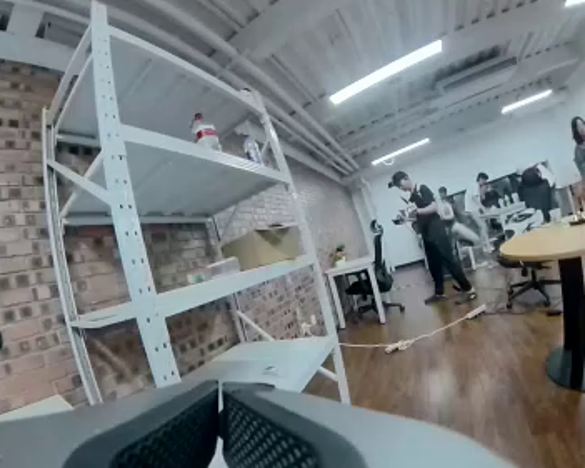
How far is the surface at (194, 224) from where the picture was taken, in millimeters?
1457 mm
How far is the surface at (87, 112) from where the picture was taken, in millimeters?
777 mm
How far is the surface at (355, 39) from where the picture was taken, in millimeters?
2376 mm
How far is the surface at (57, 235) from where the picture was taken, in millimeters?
676 mm
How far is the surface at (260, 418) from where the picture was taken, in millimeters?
78 mm
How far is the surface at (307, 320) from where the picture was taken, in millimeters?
2402 mm
